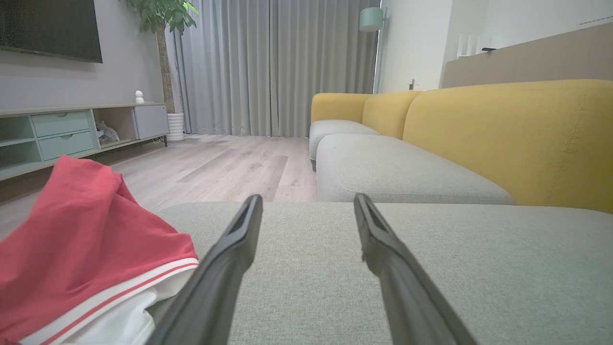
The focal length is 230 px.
- hey which is further back, pixel [226, 152] or pixel [64, 173]
Reply in plain English.
- Of pixel [226, 152] and pixel [64, 173], the one sitting further away is pixel [226, 152].
- Where along the depth axis is pixel [201, 56], counting from the camera? Give it in centimeters. Reply in plain English.
- The camera depth at pixel [201, 56] is 339 cm.
- Tell me which of pixel [341, 300] and pixel [395, 207] is more distant from the lens. Reply in plain English.
- Of pixel [341, 300] and pixel [395, 207], the one sitting further away is pixel [395, 207].
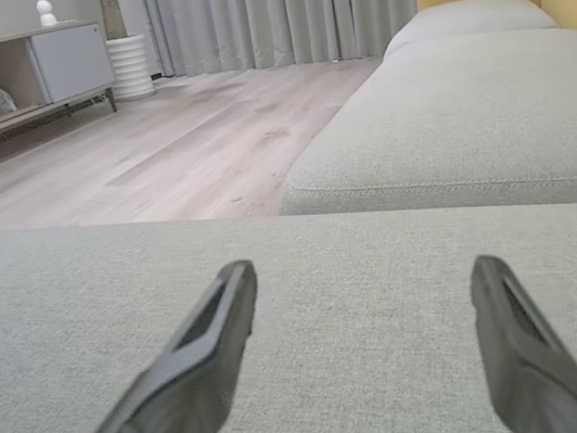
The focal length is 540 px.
- hey which is further back, pixel [421, 302] or pixel [122, 71]
Reply in plain English.
- Of pixel [421, 302] and pixel [122, 71], the one sitting further away is pixel [122, 71].
- Where along the depth axis is pixel [358, 138], counting from the camera? Give it in centimeters. Reply in plain English.
- The camera depth at pixel [358, 138] is 72 cm.
- Tell me which of pixel [208, 144] and pixel [172, 106] is more distant from the lens. Reply in plain English.
- Of pixel [208, 144] and pixel [172, 106], the one sitting further away is pixel [172, 106].
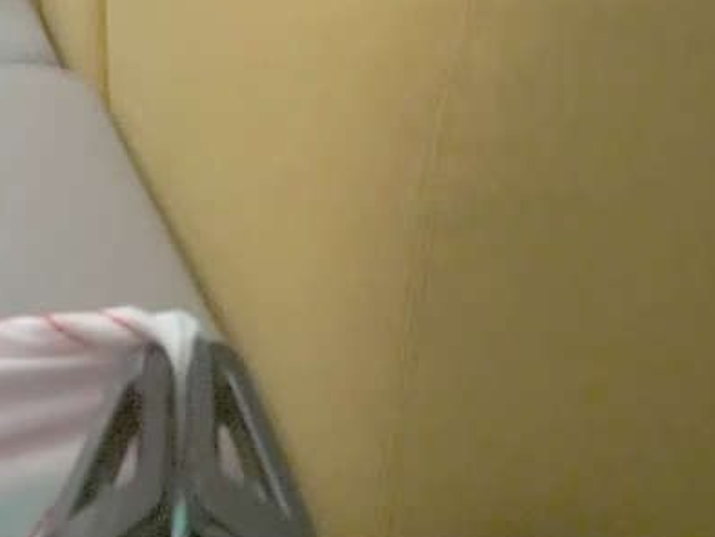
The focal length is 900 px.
- hey which is further back, pixel [119, 284] or pixel [603, 463]
Reply in plain English.
- Of pixel [119, 284] and pixel [603, 463], the one sitting further away is pixel [119, 284].
- Where along the depth axis is pixel [193, 146], counting from the camera? Give it in centimeters. Reply in plain English.
- The camera depth at pixel [193, 146] is 80 cm.
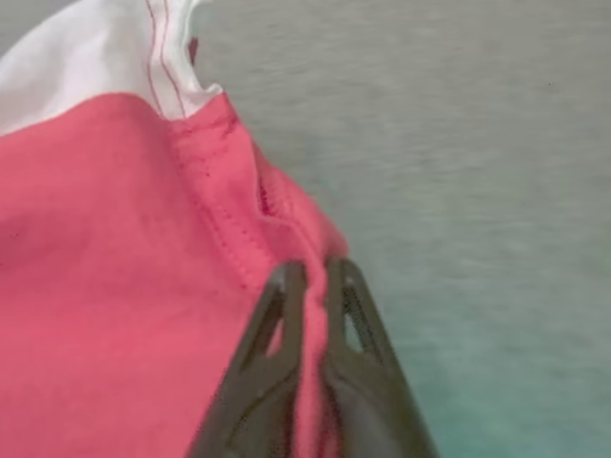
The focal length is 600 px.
- hey which is further back, pixel [219, 54] or pixel [474, 427]
Reply in plain English.
- Of pixel [219, 54] and pixel [474, 427], the one sitting further away is pixel [219, 54].
- Where along the depth axis is pixel [430, 227], counting from the camera? Give it in centimeters. Reply in plain English.
- The camera depth at pixel [430, 227] is 14 cm.
